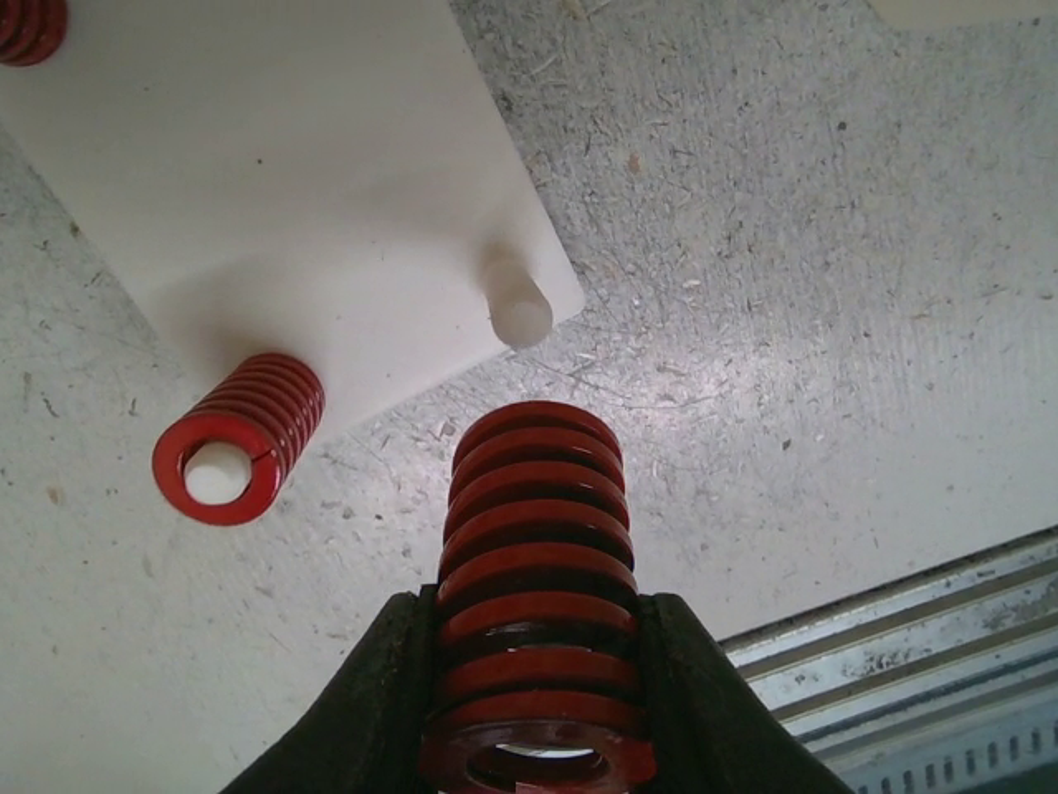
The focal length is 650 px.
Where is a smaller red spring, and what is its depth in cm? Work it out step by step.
Location: (266, 409)
Edge pixels: (204, 399), (283, 479)
Apparent size = √((283 - 204)² + (479 - 399)²) = 112 px
True size ≈ 2.7 cm
Depth = focal length × true size / apparent size = 650 × 2.7 / 112 = 15.7 cm
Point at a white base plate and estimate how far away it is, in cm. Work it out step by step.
Location: (295, 177)
Edge pixels: (111, 264), (481, 82)
Apparent size = √((481 - 111)² + (264 - 82)²) = 412 px
True size ≈ 11.6 cm
Depth = focal length × true size / apparent size = 650 × 11.6 / 412 = 18.3 cm
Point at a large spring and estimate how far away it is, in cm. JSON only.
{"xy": [538, 707], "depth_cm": 7.3}
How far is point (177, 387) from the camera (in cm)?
21.1
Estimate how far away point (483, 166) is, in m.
0.18
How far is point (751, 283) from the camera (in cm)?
21.9
